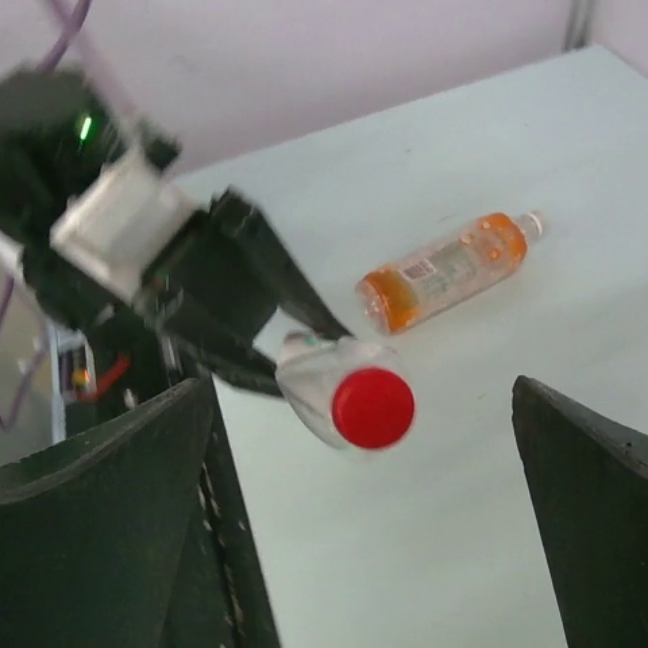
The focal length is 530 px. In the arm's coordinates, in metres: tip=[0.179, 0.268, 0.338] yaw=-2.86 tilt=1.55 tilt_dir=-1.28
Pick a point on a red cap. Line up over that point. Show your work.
Red cap: at (374, 401)
Spot straight below the gripper: (410, 607)
Offset right in the image ≈ 0.000 m
Offset up in the image ≈ 0.021 m
Image right, in the arm's axes = (cos(yaw), sin(yaw)) = (cos(-2.86), sin(-2.86)) = (-0.961, -0.278)
Image up, in the arm's axes = (-sin(yaw), cos(yaw)) = (0.278, -0.961)
Move = offset right * image right + offset up * image up = 0.000 * (-0.961, -0.278) + 0.021 * (0.278, -0.961) = (0.006, -0.020) m
New position = tip + move = (0.179, 0.268) + (0.006, -0.020) = (0.185, 0.248) m
Length of the move = sqrt(0.006^2 + (-0.020)^2) = 0.021 m
Lined up already (within 0.02 m)? 0.021 >= 0.02, so no
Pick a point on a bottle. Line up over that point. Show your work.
Bottle: at (458, 266)
Spot straight below the gripper: (410, 607)
Offset right in the image ≈ 0.065 m
Offset up in the image ≈ 0.292 m
Image right, in the arm's axes = (cos(yaw), sin(yaw)) = (cos(-2.86), sin(-2.86)) = (-0.961, -0.278)
Image up, in the arm's axes = (-sin(yaw), cos(yaw)) = (0.278, -0.961)
Move = offset right * image right + offset up * image up = 0.065 * (-0.961, -0.278) + 0.292 * (0.278, -0.961) = (0.019, -0.299) m
New position = tip + move = (0.179, 0.268) + (0.019, -0.299) = (0.198, -0.031) m
Length of the move = sqrt(0.019^2 + (-0.299)^2) = 0.300 m
Lined up already (within 0.02 m)? 0.300 >= 0.02, so no
